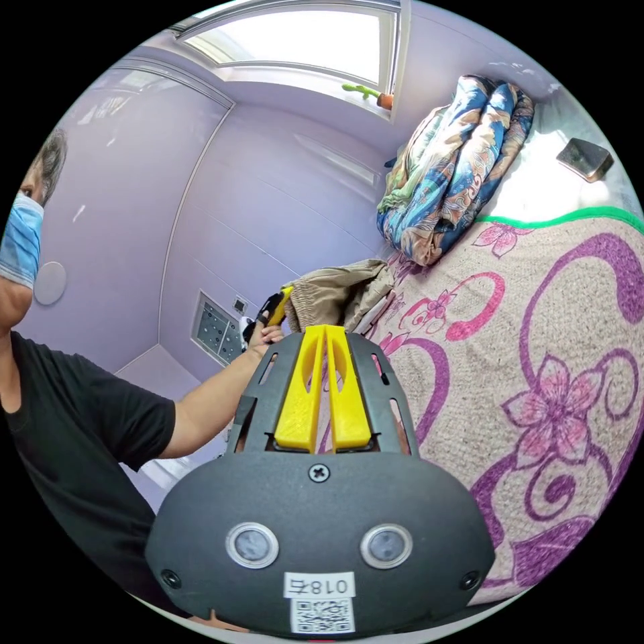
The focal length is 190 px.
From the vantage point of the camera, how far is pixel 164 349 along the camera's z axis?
2.403m

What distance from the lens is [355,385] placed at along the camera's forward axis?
0.258ft

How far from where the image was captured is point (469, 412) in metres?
0.105

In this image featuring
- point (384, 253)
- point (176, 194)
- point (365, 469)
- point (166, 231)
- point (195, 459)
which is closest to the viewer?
point (365, 469)

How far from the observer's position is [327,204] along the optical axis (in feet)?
4.051

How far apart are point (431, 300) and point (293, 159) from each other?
158.2 cm

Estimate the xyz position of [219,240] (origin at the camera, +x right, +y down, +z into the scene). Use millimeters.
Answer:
(-980, -811, 1502)

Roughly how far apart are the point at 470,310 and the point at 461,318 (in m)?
0.015

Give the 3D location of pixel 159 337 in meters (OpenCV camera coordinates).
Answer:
(-2.628, 0.166, 2.339)

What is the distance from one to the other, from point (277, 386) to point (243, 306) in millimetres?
1846

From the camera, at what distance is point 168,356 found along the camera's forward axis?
2.387 m

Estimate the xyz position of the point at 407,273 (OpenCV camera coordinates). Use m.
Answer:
(0.213, -0.138, 0.446)

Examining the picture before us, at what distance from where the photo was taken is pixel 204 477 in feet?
0.128

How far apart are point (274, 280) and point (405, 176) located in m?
1.316

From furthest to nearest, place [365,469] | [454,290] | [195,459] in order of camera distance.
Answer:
[195,459], [454,290], [365,469]

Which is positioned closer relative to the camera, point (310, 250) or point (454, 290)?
point (454, 290)

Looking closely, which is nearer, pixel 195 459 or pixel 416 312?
pixel 416 312

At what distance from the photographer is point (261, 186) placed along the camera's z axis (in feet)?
4.088

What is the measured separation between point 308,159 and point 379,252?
926mm

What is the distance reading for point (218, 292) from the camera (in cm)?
173.9

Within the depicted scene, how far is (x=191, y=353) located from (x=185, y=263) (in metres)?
1.256

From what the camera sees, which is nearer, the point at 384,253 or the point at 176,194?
the point at 384,253

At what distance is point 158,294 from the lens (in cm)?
190.8
